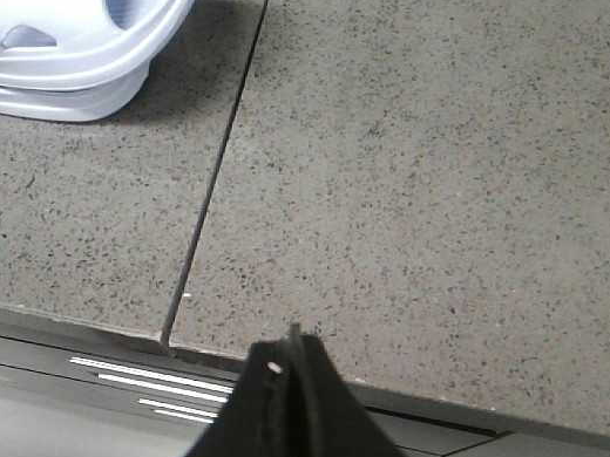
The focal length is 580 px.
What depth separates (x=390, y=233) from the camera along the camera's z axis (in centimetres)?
31.2

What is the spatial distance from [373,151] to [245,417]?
0.26m

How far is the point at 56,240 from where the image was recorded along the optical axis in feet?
1.02

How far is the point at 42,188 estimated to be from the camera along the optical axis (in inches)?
12.74

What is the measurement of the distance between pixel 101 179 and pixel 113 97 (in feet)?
0.16

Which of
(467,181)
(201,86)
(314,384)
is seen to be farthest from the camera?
(201,86)

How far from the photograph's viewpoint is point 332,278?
301 millimetres

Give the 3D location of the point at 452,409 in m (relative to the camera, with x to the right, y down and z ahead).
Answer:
(0.070, 0.087, 0.282)

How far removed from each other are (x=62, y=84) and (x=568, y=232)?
10.90 inches

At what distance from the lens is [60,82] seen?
0.30m

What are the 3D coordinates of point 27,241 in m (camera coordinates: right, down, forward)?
(-0.151, 0.007, 0.309)

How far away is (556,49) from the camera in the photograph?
365 millimetres

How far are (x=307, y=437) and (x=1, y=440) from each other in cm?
120.0

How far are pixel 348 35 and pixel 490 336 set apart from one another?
205 mm

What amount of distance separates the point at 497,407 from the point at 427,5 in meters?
0.25

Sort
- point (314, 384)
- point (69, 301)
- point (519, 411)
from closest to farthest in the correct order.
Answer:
point (314, 384), point (519, 411), point (69, 301)

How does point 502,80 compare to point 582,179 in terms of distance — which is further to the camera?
point 502,80

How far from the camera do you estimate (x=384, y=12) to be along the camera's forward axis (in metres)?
0.38

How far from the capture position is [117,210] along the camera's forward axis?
31.8 cm

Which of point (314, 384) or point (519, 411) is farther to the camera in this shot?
point (519, 411)

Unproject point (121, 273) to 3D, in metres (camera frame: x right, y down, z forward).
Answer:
(-0.097, 0.024, 0.301)

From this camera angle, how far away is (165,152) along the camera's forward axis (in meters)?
0.33
